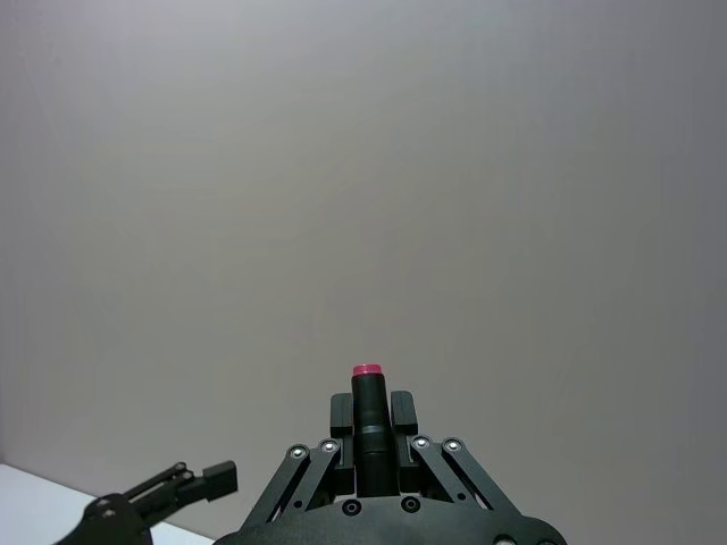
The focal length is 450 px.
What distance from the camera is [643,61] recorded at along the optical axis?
286 millimetres

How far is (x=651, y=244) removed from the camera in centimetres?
29.4

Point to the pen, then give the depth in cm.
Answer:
(366, 395), 15.0 cm

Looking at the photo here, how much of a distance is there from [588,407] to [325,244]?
0.827 feet

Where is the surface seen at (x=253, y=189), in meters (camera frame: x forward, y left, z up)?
(0.451, 0.108, 0.085)

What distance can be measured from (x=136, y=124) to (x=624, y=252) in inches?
20.22

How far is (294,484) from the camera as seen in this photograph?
0.418 ft

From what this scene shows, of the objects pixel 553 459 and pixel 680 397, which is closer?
pixel 680 397

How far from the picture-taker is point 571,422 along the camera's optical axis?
32.7 cm

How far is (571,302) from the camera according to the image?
32.1cm

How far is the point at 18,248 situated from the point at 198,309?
0.381 metres

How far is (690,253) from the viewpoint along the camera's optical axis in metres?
0.284

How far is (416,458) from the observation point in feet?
0.438

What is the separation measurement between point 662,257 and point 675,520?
0.179 m

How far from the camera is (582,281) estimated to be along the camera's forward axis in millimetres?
317

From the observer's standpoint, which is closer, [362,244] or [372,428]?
[372,428]

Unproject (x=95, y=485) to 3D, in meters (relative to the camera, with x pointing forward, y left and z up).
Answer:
(0.619, 0.370, -0.297)

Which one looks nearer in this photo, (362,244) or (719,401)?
(719,401)
